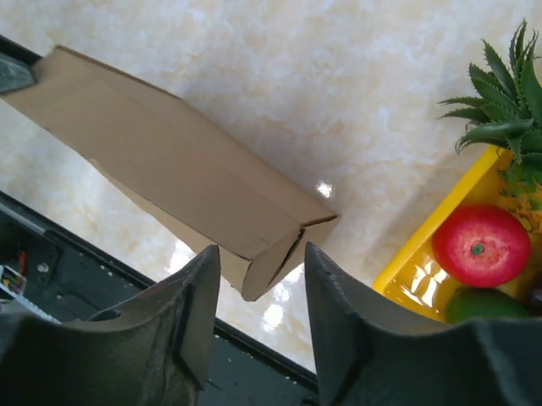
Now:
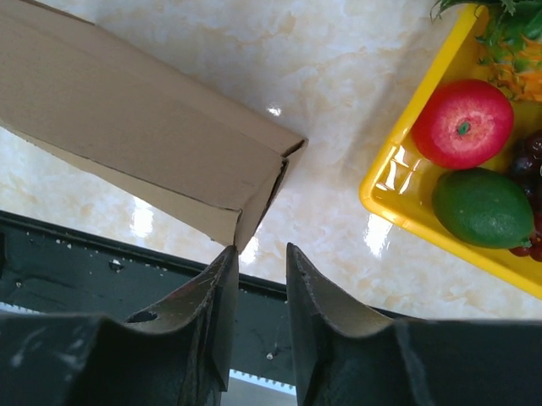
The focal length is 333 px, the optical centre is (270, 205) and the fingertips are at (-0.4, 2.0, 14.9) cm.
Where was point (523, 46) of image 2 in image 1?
[536, 189]
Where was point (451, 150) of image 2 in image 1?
[464, 266]
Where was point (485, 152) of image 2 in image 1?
[498, 276]
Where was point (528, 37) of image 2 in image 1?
[539, 183]
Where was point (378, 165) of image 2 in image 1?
[393, 265]
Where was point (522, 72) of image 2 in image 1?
[536, 210]
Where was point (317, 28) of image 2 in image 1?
[361, 135]
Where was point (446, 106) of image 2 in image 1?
[463, 225]
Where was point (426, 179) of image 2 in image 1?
[443, 289]
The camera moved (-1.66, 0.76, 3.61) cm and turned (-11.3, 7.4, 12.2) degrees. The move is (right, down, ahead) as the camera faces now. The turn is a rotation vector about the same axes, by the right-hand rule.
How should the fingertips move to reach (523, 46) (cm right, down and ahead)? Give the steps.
Same point in image 1: (536, 189)
Lens distortion: small
Without the rotation = (536, 189) rotated by (11.3, -7.4, -12.2) degrees = (466, 77)
Shift in x = 466 - 523 = -57 px
Pixels from centre = 466 - 270 = 196 px
Depth = (focal length × move right - pixels from centre × move ahead) / shift = (333 × (-1.66) - 196 × 3.61) / (-57) = (-552.78 - 707.56) / (-57) = -1260.34 / (-57) = 22.1 cm
Right of the camera ≈ 17.0 cm
Down from the camera ≈ -10.7 cm
From the fingertips = (right, down, depth) - fingertips = (17.0, -10.7, 22.1) - (-0.4, 2.0, 14.9) = (17.4, -12.7, 7.2) cm
Between the fingers? no
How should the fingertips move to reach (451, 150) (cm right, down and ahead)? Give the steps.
Same point in image 1: (464, 266)
Lens distortion: small
Without the rotation = (464, 266) rotated by (11.3, -7.4, -12.2) degrees = (411, 163)
Shift in x = 411 - 451 = -40 px
Pixels from centre = 411 - 270 = 141 px
Depth = (focal length × move right - pixels from centre × move ahead) / shift = (333 × (-1.66) - 141 × 3.61) / (-40) = (-552.78 - 509.01) / (-40) = -1061.79 / (-40) = 26.5 cm
Right of the camera ≈ 14.5 cm
Down from the camera ≈ -4.5 cm
From the fingertips = (right, down, depth) - fingertips = (14.5, -4.5, 26.5) - (-0.4, 2.0, 14.9) = (14.9, -6.5, 11.6) cm
Between the fingers? no
